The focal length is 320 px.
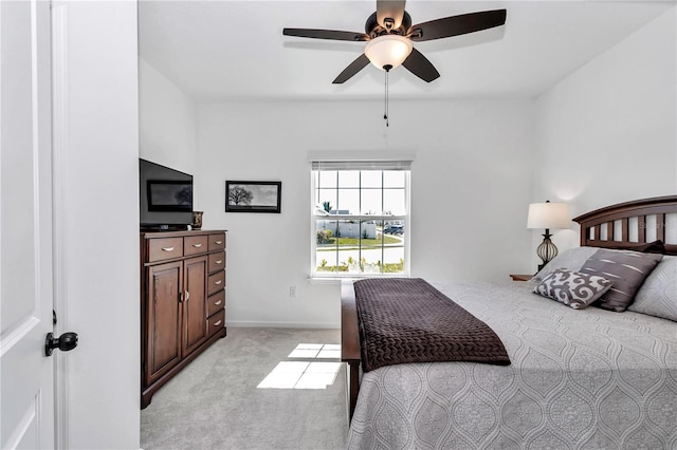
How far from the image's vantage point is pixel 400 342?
129 centimetres

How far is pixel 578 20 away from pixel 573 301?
189 cm

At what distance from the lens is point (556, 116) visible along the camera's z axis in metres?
3.19

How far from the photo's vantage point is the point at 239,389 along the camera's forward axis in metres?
2.32

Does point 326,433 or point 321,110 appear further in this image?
point 321,110

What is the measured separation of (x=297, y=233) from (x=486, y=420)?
9.17 ft

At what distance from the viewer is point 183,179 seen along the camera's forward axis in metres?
2.91

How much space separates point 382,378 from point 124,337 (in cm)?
109

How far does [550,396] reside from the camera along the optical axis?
3.94 ft

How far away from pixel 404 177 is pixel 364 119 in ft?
2.64

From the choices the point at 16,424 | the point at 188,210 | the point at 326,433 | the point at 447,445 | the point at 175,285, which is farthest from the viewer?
the point at 188,210

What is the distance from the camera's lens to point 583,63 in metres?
2.80

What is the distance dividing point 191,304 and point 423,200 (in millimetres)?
2578

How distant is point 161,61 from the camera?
278 centimetres

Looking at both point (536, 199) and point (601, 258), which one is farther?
point (536, 199)

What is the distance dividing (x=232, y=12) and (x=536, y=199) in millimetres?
3388

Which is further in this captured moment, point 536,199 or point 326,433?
point 536,199

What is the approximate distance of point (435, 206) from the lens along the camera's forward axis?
3650 millimetres

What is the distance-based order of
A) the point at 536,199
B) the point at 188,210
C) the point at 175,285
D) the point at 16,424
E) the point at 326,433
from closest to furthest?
the point at 16,424
the point at 326,433
the point at 175,285
the point at 188,210
the point at 536,199

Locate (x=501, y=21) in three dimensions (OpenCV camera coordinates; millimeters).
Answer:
(808, -1007, 1593)

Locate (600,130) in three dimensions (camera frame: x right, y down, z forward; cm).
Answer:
(217, -78, 266)

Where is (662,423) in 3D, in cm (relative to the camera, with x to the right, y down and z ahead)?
(120, 74, 120)

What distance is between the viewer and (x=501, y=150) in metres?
3.61
